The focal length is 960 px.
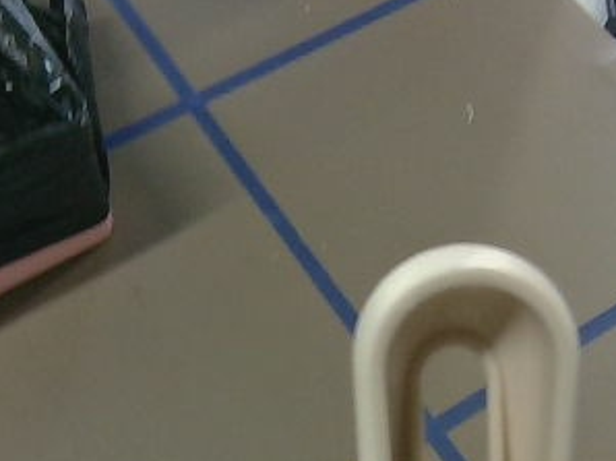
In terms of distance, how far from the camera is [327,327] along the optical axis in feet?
1.584

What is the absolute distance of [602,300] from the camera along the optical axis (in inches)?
19.35

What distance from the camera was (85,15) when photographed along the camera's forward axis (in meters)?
0.585

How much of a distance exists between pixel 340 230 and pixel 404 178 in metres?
0.049

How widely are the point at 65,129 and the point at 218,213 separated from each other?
104mm

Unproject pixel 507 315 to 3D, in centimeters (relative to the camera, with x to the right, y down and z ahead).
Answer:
(2.9, 1.2, 13.5)

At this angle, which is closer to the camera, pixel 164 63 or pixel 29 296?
pixel 29 296

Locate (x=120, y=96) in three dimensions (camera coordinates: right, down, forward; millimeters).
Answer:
(-107, -76, 571)

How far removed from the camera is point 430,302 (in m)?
0.134

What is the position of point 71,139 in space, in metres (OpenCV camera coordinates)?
(-0.107, -0.040, 0.449)

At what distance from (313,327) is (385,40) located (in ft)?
0.657

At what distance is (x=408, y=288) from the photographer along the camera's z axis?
133 millimetres

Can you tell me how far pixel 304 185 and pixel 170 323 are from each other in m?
0.109

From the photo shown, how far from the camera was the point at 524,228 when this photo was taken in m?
0.514

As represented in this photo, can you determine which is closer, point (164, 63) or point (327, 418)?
point (327, 418)

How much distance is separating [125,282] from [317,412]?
0.120 m

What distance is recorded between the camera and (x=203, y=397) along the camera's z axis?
0.463m

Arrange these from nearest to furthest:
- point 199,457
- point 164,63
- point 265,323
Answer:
point 199,457 → point 265,323 → point 164,63

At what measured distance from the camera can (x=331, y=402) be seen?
1.516 feet

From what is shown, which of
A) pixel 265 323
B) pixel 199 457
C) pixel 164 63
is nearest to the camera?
pixel 199 457

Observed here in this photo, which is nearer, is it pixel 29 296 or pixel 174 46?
pixel 29 296

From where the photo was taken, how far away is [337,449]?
0.450 meters

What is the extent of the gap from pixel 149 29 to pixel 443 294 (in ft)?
1.638
